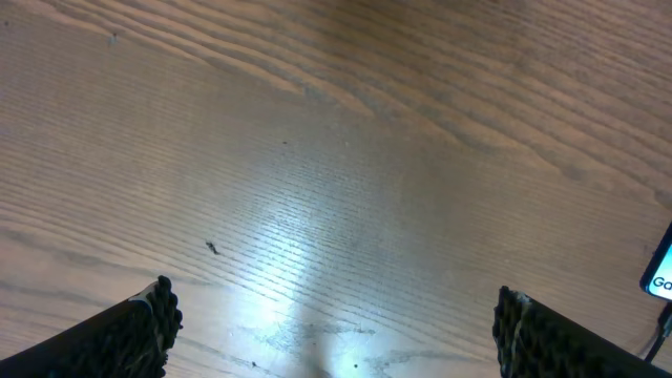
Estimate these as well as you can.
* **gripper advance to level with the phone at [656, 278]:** 6.1 inches
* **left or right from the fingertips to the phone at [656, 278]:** Right
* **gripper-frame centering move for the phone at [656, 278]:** Right: 10.7 inches and down: 4.9 inches
